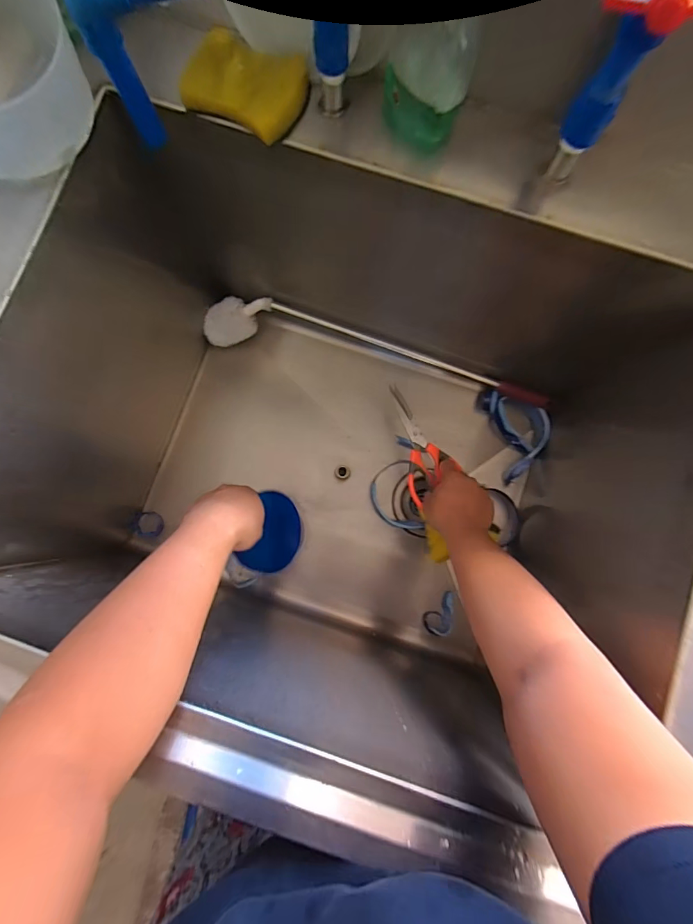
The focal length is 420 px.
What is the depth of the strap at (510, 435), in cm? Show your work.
Endpoints: (485, 387), (519, 479)
Physical span ≈ 16.5 cm
Span in the image = √((519 - 485)² + (479 - 387)²) = 98 px
Distance from the camera = focal length × physical span / span in the image = 420 × 16.5 / 98 = 70.7 cm
